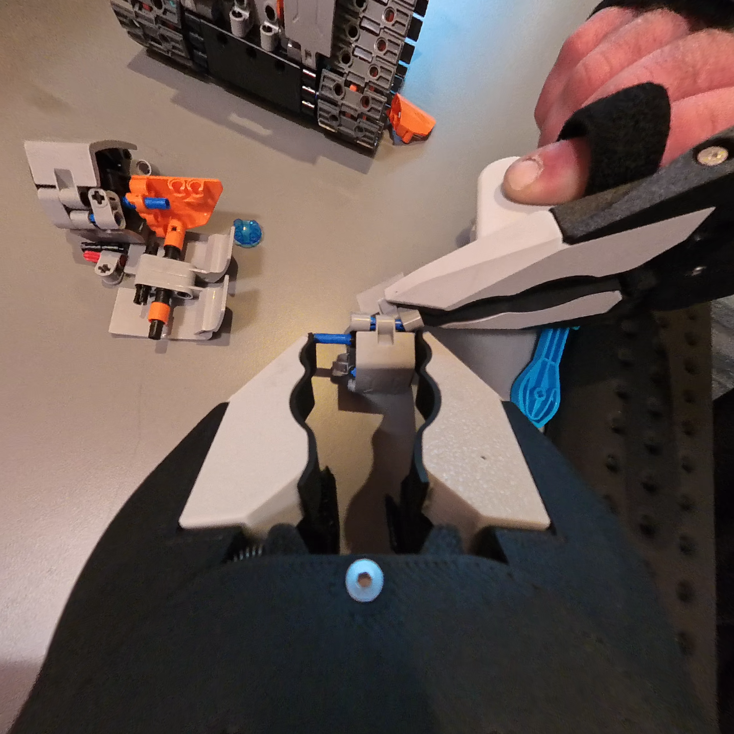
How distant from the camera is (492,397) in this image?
0.094 meters

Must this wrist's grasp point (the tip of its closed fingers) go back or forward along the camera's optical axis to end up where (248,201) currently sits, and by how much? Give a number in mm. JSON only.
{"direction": "forward", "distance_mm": 28}

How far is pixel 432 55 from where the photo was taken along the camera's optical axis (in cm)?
26.2

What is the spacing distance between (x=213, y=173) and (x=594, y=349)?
249 millimetres

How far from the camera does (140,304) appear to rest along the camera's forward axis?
14.0cm

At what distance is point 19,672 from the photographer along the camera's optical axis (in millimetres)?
105

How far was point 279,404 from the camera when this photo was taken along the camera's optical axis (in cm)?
9.1

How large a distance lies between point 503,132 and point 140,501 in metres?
0.332

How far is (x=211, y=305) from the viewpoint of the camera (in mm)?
146

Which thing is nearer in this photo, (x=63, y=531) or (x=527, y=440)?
(x=527, y=440)

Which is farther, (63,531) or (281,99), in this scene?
(281,99)

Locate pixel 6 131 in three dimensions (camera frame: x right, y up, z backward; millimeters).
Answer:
(-184, 121, -158)

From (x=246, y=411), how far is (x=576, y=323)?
162 mm

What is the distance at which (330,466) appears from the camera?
0.148m

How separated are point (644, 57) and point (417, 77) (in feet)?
0.650

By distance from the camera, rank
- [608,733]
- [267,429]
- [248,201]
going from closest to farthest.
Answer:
[608,733] < [267,429] < [248,201]

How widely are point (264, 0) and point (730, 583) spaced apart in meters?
0.425

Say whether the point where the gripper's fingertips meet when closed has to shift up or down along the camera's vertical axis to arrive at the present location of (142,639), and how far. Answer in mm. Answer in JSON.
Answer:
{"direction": "down", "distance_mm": 54}

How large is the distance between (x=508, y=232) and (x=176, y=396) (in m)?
0.153

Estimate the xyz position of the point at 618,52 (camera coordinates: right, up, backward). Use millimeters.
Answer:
(90, 112, -110)

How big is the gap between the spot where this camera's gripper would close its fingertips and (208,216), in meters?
0.101

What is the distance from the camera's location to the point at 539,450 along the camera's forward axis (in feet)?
0.251

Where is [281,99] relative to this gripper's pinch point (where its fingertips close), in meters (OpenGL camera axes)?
(-0.052, 0.147, -0.036)

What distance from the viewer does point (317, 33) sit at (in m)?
0.152

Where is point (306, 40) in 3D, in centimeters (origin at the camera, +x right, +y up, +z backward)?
(-3.1, 16.5, -15.6)

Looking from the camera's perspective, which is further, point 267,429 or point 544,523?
point 267,429

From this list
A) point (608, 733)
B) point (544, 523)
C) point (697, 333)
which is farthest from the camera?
point (697, 333)
